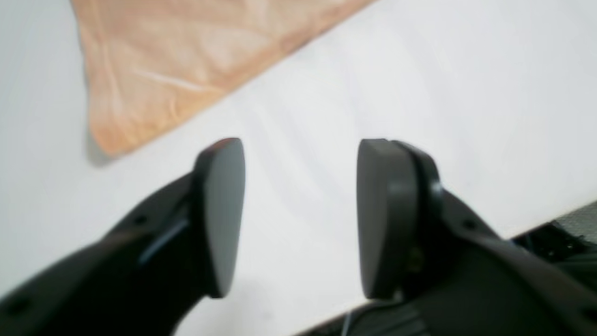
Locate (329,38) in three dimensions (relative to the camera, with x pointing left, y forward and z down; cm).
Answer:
(-1.9, 22.9, -7.8)

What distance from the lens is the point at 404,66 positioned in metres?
0.21

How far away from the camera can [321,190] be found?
0.21 metres

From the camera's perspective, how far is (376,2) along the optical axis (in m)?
0.22

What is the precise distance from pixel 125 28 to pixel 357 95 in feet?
0.61

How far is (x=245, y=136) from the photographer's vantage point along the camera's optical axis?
231mm

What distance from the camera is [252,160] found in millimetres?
225

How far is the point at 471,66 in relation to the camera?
19.5 centimetres

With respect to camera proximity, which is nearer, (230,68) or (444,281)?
(444,281)

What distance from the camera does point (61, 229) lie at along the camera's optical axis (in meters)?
0.26

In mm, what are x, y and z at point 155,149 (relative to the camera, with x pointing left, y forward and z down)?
(94, 248, -11)

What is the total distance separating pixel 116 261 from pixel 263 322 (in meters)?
0.14

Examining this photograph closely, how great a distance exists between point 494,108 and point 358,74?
7.5 centimetres

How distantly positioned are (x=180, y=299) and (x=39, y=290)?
3.2cm

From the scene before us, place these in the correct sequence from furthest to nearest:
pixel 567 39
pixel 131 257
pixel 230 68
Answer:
pixel 230 68 → pixel 567 39 → pixel 131 257

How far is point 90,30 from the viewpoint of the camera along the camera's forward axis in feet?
0.98

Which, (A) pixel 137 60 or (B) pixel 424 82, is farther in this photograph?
(A) pixel 137 60

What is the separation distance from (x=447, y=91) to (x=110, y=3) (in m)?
0.26

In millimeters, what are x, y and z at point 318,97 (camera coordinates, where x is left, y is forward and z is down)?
(-12, 221, -41)

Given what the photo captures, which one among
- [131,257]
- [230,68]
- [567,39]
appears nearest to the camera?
[131,257]

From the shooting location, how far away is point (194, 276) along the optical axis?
9.1 cm

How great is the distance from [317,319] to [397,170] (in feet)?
0.42
